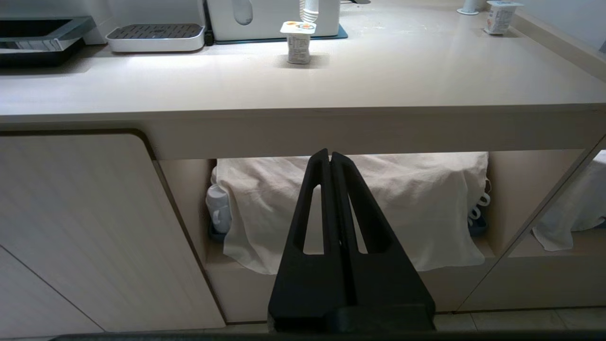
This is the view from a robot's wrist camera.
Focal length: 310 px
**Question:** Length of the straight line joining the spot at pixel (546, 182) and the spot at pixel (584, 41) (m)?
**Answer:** 0.29 meters

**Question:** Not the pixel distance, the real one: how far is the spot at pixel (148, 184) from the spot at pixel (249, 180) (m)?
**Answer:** 0.28 meters

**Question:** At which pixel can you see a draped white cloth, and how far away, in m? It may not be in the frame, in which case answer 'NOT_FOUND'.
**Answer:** (416, 205), 0.80 meters

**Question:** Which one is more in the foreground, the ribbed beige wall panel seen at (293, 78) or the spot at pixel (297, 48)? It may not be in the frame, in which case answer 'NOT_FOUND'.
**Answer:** NOT_FOUND

